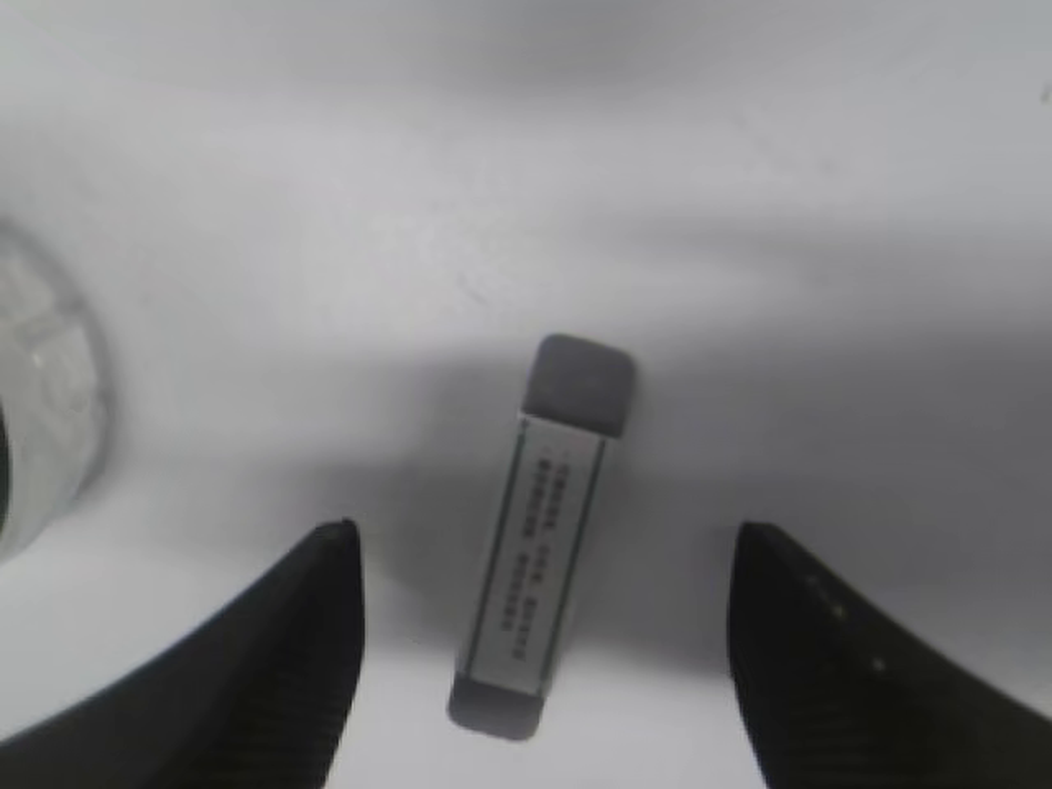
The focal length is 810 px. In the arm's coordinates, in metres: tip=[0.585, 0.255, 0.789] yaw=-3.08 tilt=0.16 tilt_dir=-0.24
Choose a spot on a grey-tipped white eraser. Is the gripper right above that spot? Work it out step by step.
Grey-tipped white eraser: at (543, 551)
Where the gripper would land: (548, 587)
Error right in the image ~ -0.002 m
Error up in the image ~ 0.006 m
Image right, in the arm's axes = (cos(yaw), sin(yaw)) = (cos(-3.08), sin(-3.08)) = (-0.998, -0.062)
Image up, in the arm's axes = (-sin(yaw), cos(yaw)) = (0.062, -0.998)
Move = error right * image right + error up * image up = -0.002 * (-0.998, -0.062) + 0.006 * (0.062, -0.998) = (0.002, -0.006) m
Target = tip + move = (0.585, 0.255) + (0.002, -0.006) = (0.587, 0.249) m
Length of the move = sqrt(0.002**2 + (-0.006)**2) = 0.006 m
Lined up (within 0.02 m)? 0.006 < 0.02, so yes
